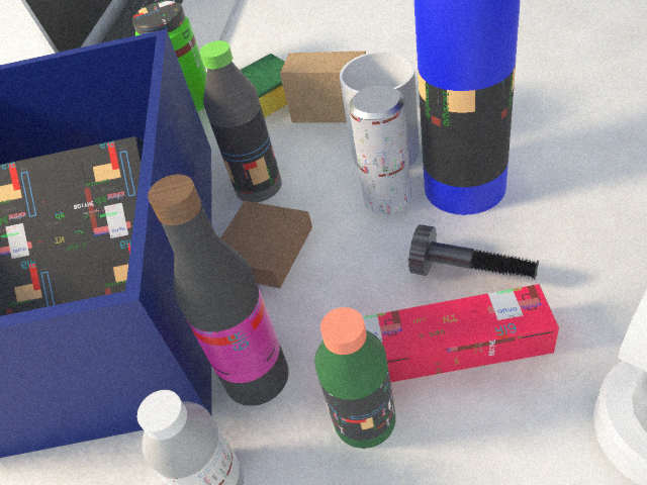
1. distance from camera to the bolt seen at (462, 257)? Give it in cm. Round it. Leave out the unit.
58
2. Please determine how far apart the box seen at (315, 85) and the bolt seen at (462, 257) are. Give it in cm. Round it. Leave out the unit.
31
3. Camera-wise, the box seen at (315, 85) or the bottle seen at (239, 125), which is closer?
bottle
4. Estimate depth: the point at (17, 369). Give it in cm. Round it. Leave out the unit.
46
